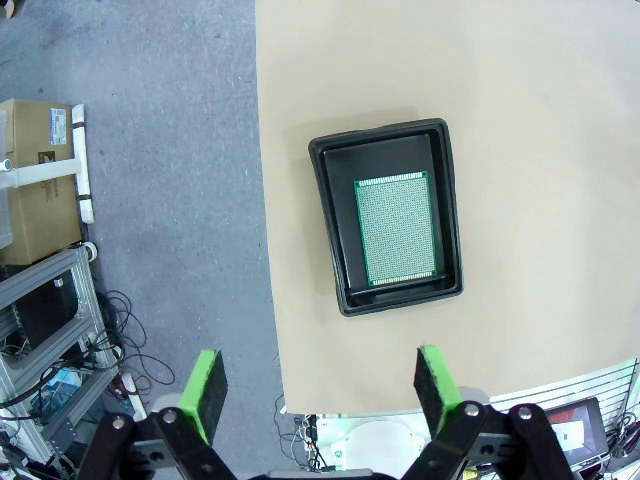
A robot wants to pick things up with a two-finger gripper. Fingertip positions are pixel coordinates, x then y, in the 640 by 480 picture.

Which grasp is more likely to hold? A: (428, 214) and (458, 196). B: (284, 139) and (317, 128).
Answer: A

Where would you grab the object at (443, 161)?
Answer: [[428, 210], [458, 205]]

